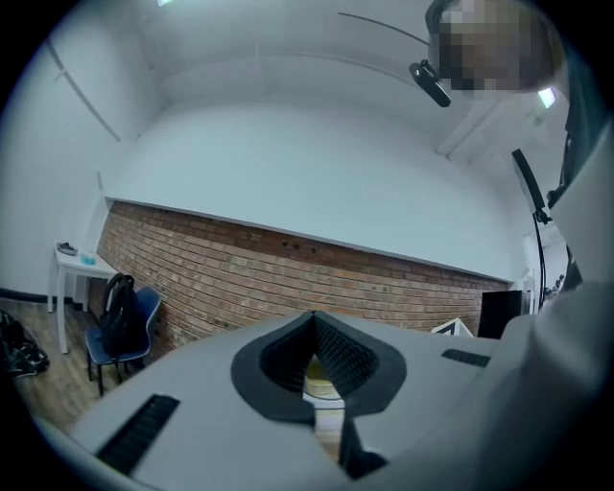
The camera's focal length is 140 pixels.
Query: Quick one: pixel (305, 116) or pixel (224, 153), which is farther out from the camera?
Result: Pixel (305, 116)
Query: Let me know the depth of pixel (378, 241). A rough figure will do.
Result: ~865 mm
Query: How far off is pixel (413, 207) from whoever took this picture? A rough figure will do.
Result: ~961 mm
Query: what is distance of pixel (392, 190) to the camera
A rough figure will do.
Result: ~977 mm
Query: Camera distance of pixel (367, 275)? A rough figure will do.
Result: ~939 mm
Query: Let me check the distance from pixel (215, 187) to pixel (305, 116). A rough figure will do.
Result: ~1065 mm
Query: Distance of pixel (215, 187) from the lens? A rough figure will do.
Result: ~867 mm
